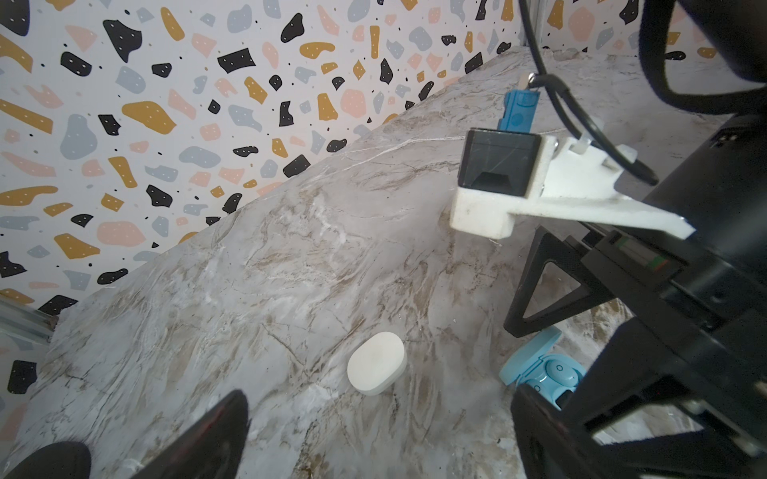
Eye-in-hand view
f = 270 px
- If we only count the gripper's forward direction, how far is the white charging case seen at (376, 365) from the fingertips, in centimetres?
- around 11.3 centimetres
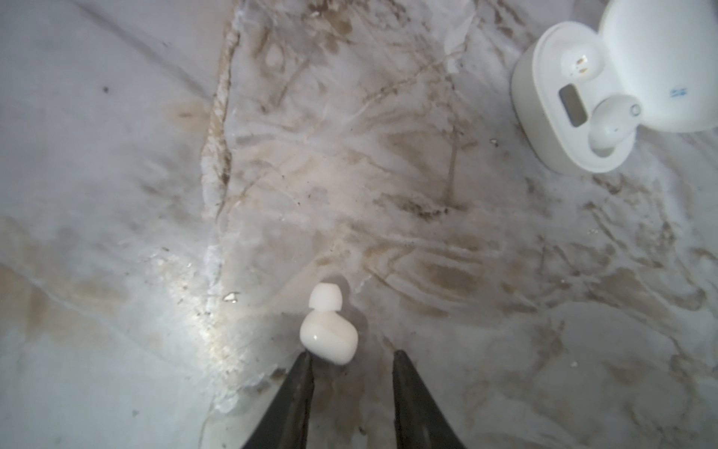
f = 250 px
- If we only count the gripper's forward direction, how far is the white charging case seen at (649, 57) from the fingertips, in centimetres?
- around 5.9 centimetres
